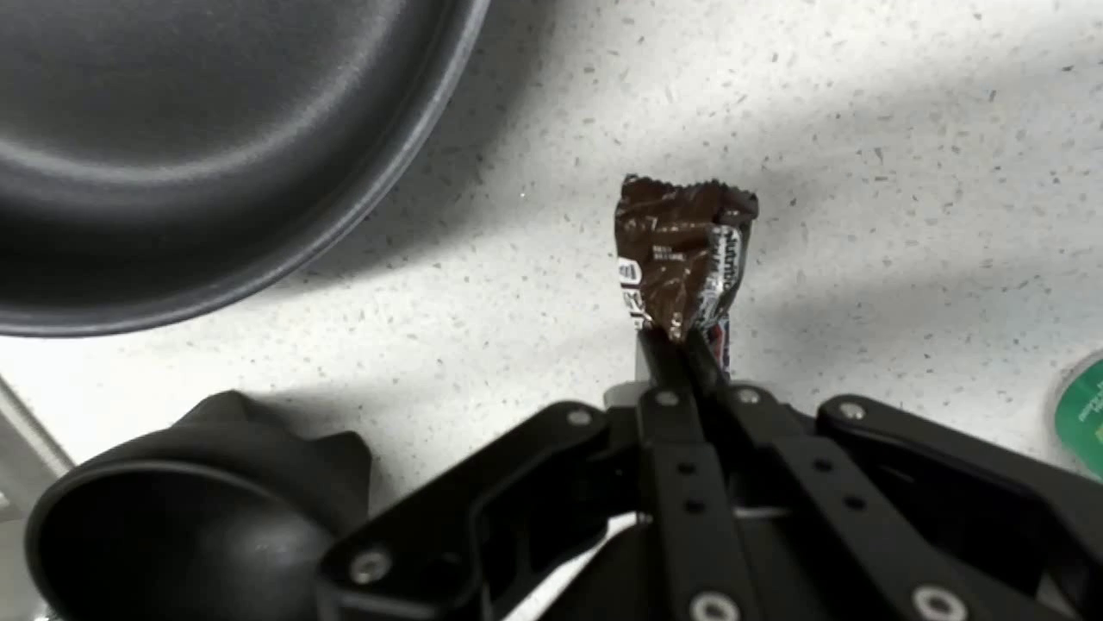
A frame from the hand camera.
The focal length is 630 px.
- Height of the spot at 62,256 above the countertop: 1.2 inches
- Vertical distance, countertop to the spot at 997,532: 5.2 inches
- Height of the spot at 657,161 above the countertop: 0.0 inches
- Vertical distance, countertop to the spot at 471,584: 6.0 inches
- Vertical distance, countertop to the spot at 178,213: 0.7 inches
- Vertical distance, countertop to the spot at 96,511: 1.9 inches
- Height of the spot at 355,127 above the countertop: 0.7 inches
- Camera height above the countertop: 8.2 inches
